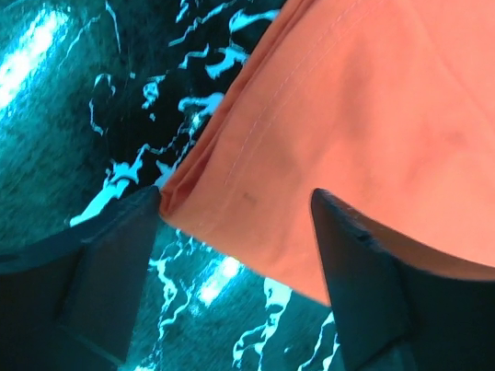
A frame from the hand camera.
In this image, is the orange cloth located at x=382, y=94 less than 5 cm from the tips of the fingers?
No.
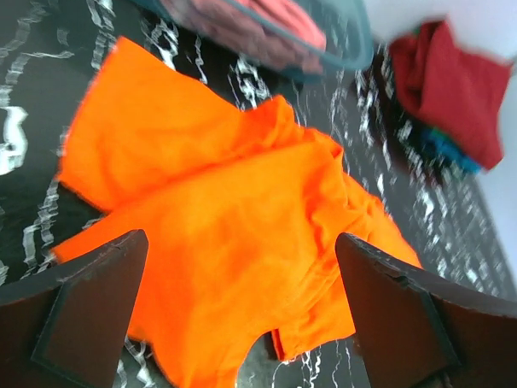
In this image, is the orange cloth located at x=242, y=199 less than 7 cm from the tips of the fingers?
No.
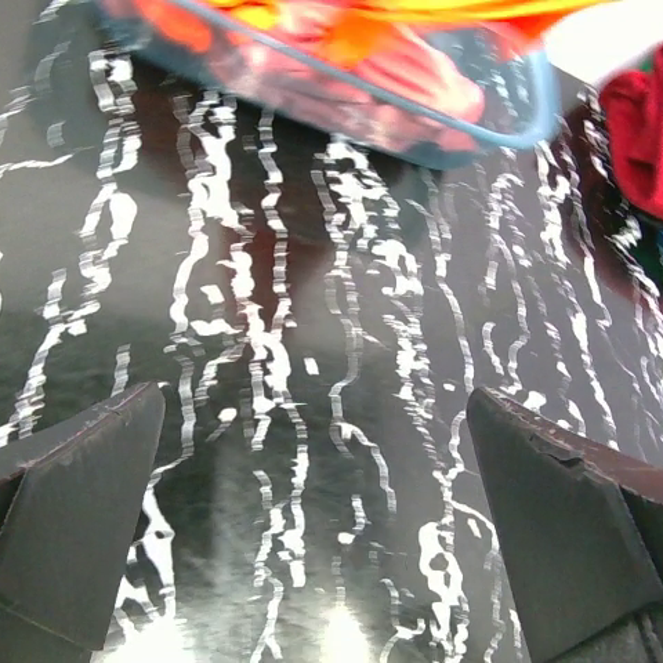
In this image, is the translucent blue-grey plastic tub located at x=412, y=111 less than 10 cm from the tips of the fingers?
No.
